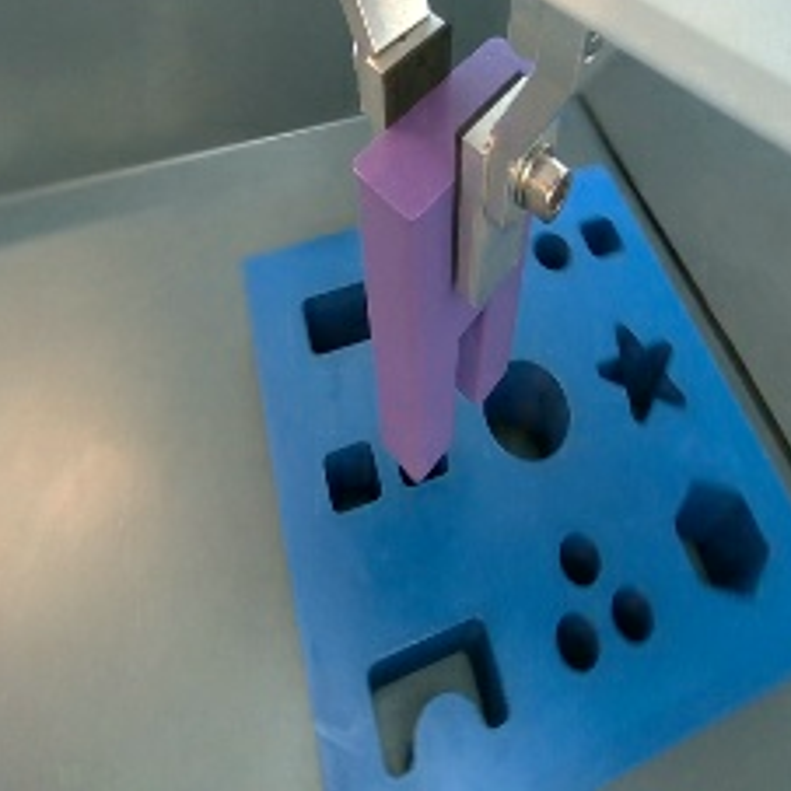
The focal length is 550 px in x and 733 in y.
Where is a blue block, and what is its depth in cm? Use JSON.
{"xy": [614, 558], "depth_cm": 24.1}
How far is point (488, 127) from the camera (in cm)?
11.7
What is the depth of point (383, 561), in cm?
23.5
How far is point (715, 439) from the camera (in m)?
0.271
